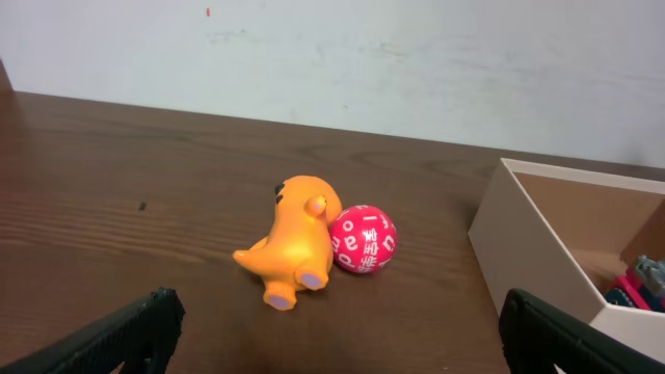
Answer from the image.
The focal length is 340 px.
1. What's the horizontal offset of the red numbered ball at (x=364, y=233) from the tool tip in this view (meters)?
0.025 m to the right.
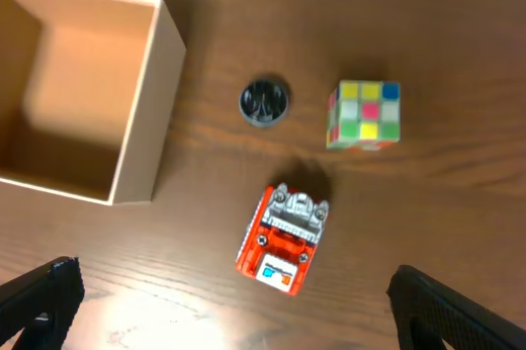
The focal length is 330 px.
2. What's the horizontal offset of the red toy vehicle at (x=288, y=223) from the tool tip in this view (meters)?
0.049 m to the right.
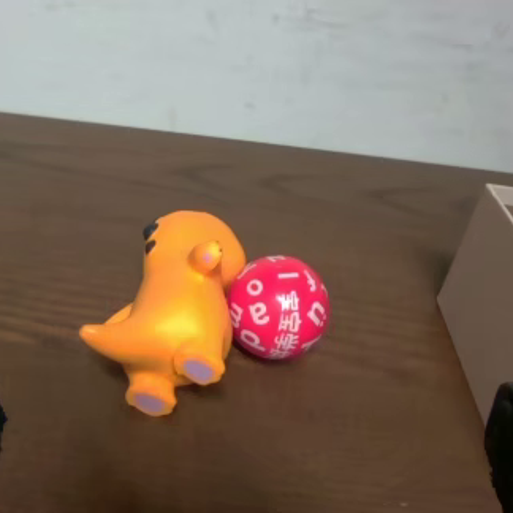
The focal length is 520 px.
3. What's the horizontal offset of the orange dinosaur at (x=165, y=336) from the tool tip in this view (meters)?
0.034 m to the left.
